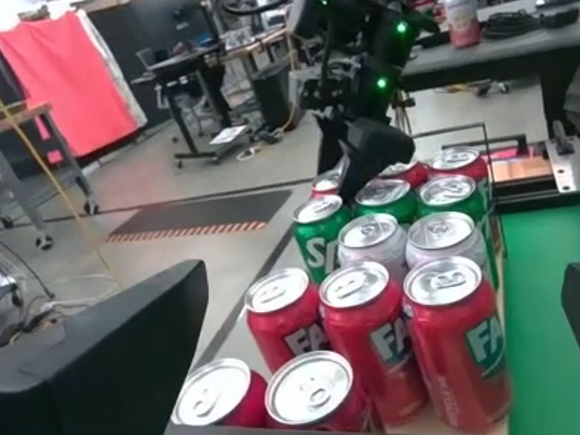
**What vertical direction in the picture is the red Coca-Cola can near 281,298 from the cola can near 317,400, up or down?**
Up.

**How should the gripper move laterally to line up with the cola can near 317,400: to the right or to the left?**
Left.

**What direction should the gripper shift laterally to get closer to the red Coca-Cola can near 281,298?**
Left.

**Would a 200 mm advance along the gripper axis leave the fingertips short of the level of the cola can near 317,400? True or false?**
False.

